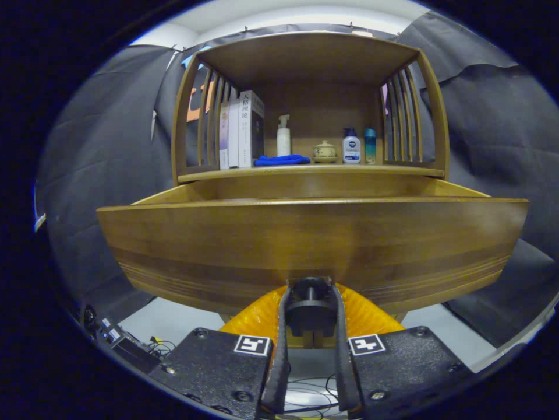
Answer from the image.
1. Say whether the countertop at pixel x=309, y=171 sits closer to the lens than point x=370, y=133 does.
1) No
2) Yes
2
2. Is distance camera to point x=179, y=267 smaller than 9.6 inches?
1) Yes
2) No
1
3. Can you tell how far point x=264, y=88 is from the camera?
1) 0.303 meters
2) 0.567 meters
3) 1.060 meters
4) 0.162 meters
2
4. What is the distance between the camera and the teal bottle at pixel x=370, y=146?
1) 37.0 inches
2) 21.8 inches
2
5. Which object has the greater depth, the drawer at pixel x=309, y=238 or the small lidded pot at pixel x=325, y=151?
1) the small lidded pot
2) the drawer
1
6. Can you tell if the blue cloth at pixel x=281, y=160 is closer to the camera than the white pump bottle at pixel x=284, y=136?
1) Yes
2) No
1
